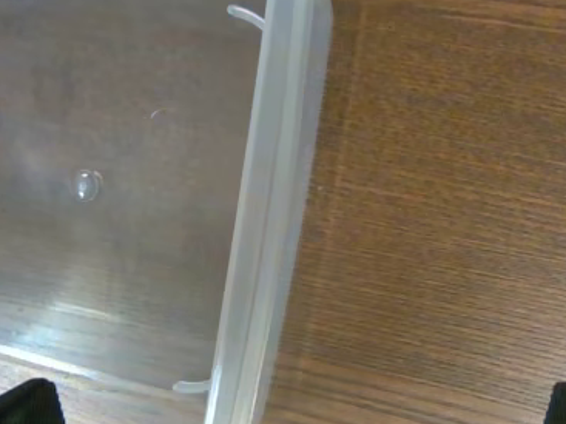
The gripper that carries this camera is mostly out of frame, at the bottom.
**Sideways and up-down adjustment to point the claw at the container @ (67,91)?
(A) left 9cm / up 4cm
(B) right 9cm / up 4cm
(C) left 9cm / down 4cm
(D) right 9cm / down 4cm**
(A)

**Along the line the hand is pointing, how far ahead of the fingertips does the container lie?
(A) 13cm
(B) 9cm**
(A)

